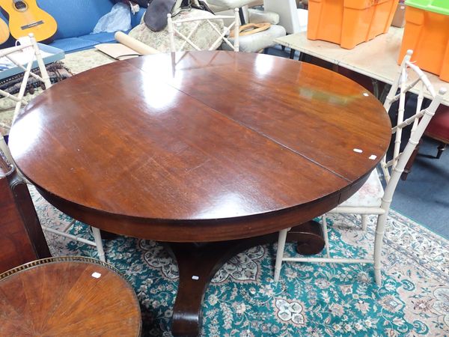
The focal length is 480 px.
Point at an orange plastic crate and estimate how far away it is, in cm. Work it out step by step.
Position in the image: (427, 40)
Edges: (415, 7), (443, 80)
Size in the image = √((443 − 415)² + (80 − 7)²) = 78 px
Real size ≈ 34.9 cm
Depth = focal length × real size ÷ size in the image = 480 × 34.9 ÷ 78 = 214.8 cm
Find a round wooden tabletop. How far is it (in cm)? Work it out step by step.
Position in the image: (201, 144)
Edges: (13, 150), (390, 135)
Size in the image = √((390 − 13)² + (150 − 135)²) = 377 px
Real size ≈ 122.8 cm
Depth = focal length × real size ÷ size in the image = 480 × 122.8 ÷ 377 = 156.4 cm
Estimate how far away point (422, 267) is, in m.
2.022
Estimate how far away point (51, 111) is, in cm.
171.4
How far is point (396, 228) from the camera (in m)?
2.200
